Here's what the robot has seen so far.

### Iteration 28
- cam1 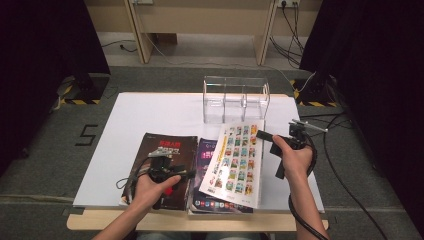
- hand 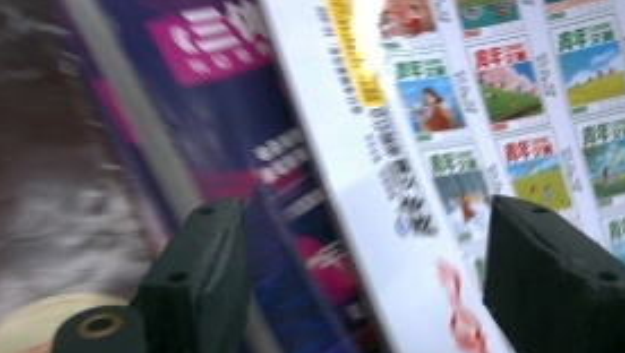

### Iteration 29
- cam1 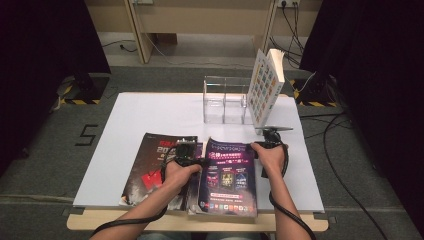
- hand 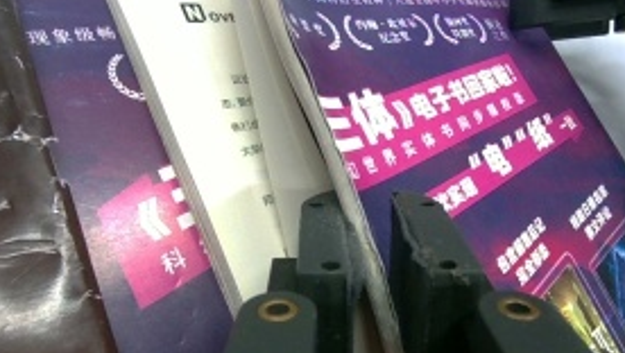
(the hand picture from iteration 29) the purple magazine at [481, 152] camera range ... 16.2 cm
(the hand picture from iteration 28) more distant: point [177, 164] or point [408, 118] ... Point [408, 118]
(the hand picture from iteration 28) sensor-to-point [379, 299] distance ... 15.1 cm
